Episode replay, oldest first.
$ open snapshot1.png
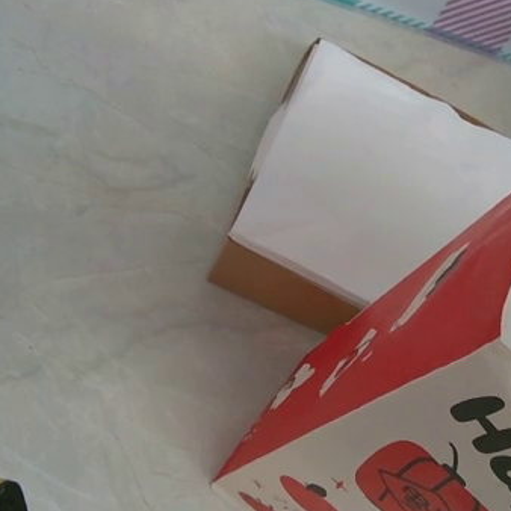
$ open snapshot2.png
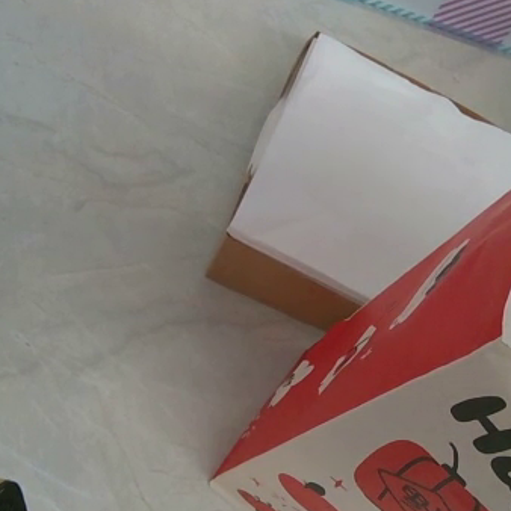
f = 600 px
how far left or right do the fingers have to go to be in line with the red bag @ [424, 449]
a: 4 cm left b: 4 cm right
b
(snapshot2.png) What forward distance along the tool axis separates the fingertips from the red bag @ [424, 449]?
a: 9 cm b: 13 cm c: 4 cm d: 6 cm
d
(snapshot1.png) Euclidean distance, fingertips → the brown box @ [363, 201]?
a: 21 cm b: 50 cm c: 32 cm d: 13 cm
c
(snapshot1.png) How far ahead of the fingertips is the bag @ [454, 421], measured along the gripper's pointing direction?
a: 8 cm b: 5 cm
b
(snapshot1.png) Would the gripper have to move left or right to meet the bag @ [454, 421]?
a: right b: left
a
